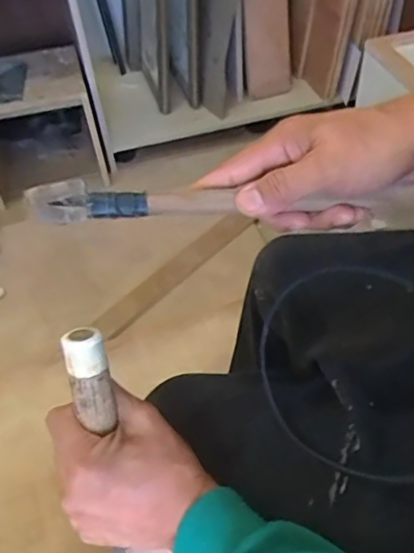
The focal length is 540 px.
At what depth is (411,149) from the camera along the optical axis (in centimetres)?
35.2

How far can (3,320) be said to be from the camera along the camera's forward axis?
4.616 ft

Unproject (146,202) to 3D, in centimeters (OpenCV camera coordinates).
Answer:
(-4.1, -5.0, 38.1)

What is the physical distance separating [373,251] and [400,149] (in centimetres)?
22.9

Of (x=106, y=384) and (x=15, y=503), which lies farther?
(x=15, y=503)

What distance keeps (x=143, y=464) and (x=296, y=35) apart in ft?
5.873

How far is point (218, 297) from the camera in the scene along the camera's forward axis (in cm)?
131.7

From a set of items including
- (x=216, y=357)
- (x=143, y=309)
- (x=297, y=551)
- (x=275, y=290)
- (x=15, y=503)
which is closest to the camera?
(x=297, y=551)

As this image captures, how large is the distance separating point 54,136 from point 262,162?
1686mm

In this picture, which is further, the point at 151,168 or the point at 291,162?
the point at 151,168

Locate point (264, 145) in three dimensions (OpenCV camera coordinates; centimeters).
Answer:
(3.9, -8.8, 37.3)

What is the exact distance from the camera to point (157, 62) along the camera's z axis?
1.830 meters

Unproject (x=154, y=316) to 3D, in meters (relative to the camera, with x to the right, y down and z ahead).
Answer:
(-0.129, 0.100, 1.330)

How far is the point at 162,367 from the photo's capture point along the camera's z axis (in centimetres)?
116.4

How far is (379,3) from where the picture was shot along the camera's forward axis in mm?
1676

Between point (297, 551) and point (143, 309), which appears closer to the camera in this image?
point (297, 551)

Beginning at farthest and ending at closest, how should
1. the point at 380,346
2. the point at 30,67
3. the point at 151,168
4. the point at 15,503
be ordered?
the point at 151,168, the point at 30,67, the point at 15,503, the point at 380,346

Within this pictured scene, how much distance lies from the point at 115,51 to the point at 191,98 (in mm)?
448

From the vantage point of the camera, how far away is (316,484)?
0.381 m

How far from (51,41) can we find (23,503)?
4.926 ft

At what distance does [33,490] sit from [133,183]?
105.6 cm

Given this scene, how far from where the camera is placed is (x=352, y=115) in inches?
13.83

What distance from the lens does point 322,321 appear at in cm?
56.1
